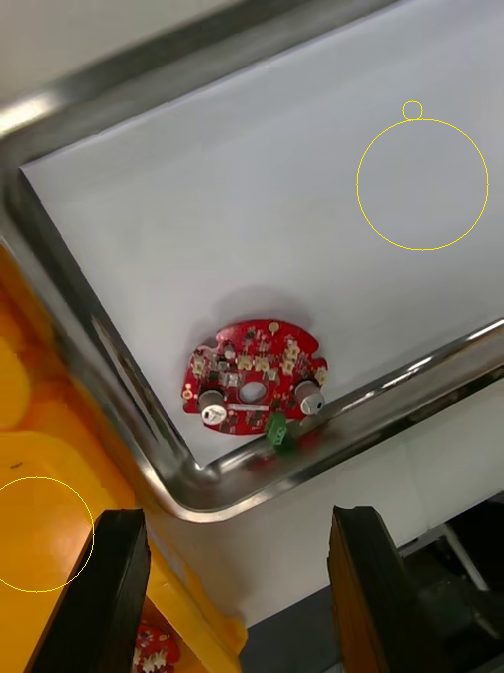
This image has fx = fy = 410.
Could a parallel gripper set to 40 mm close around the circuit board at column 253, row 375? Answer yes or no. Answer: No
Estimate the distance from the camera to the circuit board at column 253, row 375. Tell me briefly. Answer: Estimated at 260 mm.
